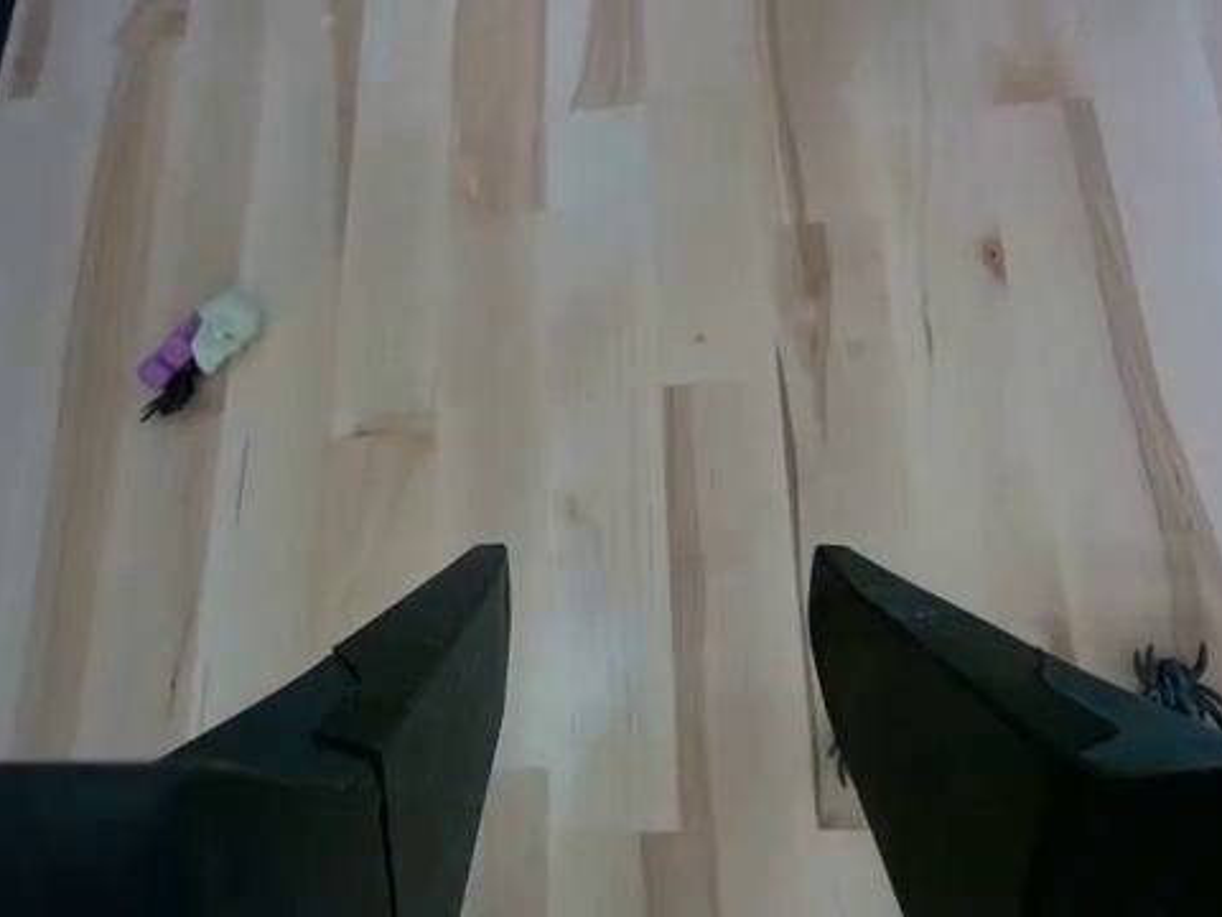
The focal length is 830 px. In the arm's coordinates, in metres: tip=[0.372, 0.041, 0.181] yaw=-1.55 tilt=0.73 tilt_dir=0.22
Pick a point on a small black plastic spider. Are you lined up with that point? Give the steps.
Small black plastic spider: pixel (1169, 678)
Spot straight below the gripper: (720, 690)
Error right in the picture ≈ 0.140 m
Error up in the picture ≈ 0.002 m
Picture right, in the arm's axes = (cos(yaw), sin(yaw)) = (cos(-1.55), sin(-1.55)) = (0.021, -1.000)
Picture up, in the arm's axes = (-sin(yaw), cos(yaw)) = (1.000, 0.021)
Move = error right * picture right + error up * picture up = 0.140 * (0.021, -1.000) + 0.002 * (1.000, 0.021) = (0.005, -0.140) m
Goal = tip + move = (0.372, 0.041) + (0.005, -0.140) = (0.377, -0.099) m
Length of the move = sqrt(0.005^2 + (-0.140)^2) = 0.140 m
Lined up (within 0.02 m)? 0.140 >= 0.02, so no
